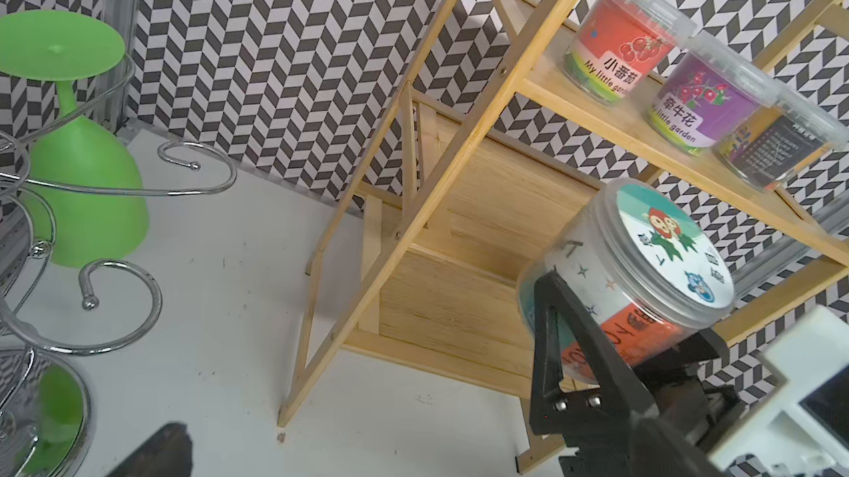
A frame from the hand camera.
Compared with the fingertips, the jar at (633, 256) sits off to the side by 12.3cm right.
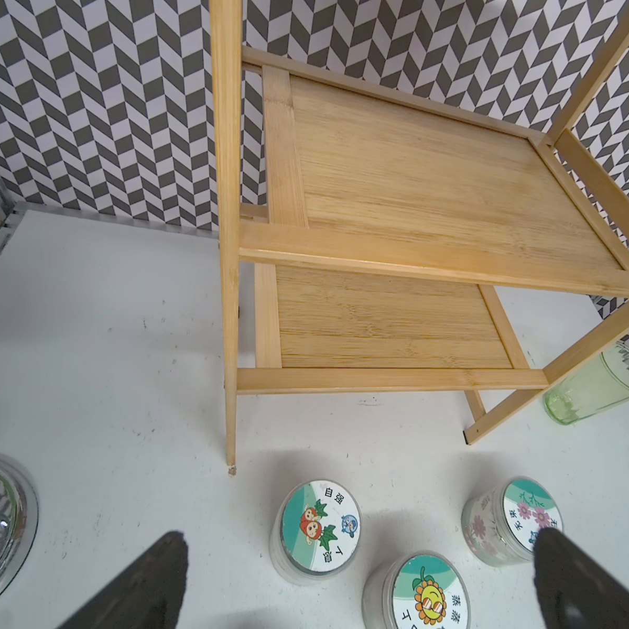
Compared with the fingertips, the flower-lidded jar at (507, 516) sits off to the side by 17.9cm right.
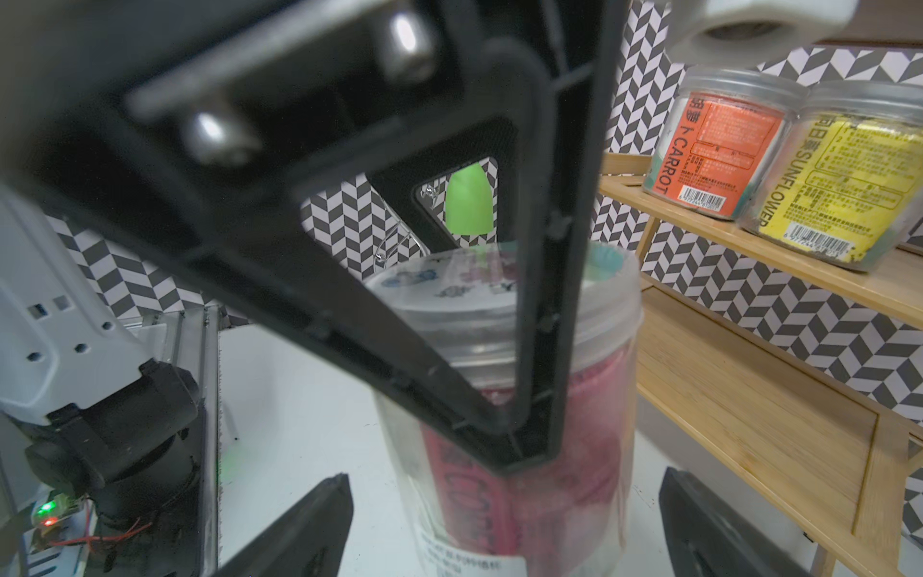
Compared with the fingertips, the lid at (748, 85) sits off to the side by 16.4cm right.
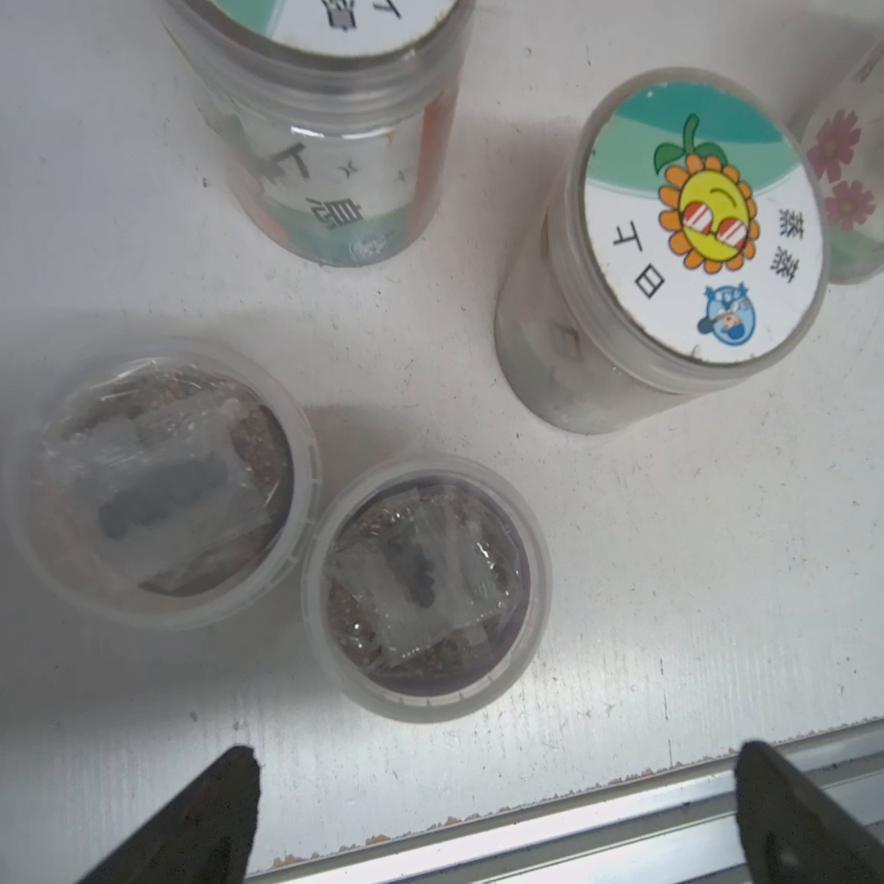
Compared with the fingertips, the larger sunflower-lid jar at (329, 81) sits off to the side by 3.3cm left.
